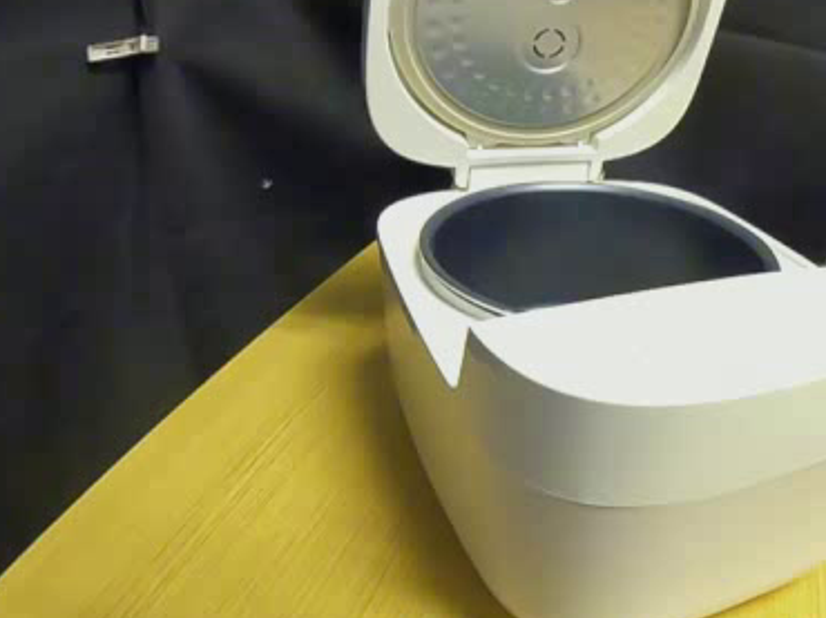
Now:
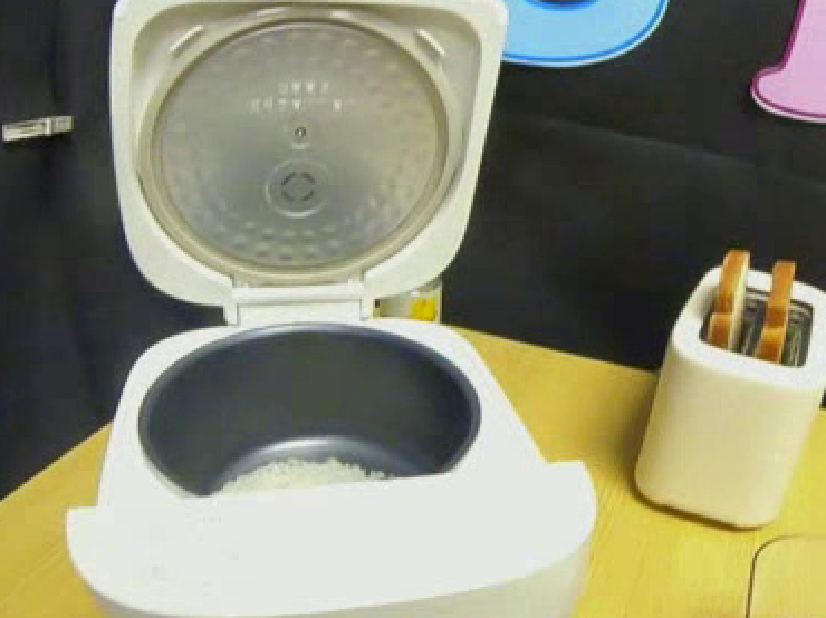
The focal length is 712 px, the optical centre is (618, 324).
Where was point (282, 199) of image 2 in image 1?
[531, 56]
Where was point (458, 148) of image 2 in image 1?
[698, 14]
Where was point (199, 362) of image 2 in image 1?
[466, 209]
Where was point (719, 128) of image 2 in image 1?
out of view
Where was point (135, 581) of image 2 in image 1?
[605, 372]
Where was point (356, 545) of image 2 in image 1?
[811, 317]
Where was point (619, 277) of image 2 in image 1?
[754, 173]
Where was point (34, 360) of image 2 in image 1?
[119, 298]
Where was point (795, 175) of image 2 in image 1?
out of view
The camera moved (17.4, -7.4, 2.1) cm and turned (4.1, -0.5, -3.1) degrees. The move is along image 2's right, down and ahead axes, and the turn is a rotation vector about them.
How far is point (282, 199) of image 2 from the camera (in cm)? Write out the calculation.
Match in image 1: (531, 56)
Lens distortion: too large to triangulate
Depth ~ 41.8 cm
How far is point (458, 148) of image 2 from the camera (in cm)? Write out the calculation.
Match in image 1: (698, 14)
Lens distortion: too large to triangulate
Depth ~ 44.6 cm
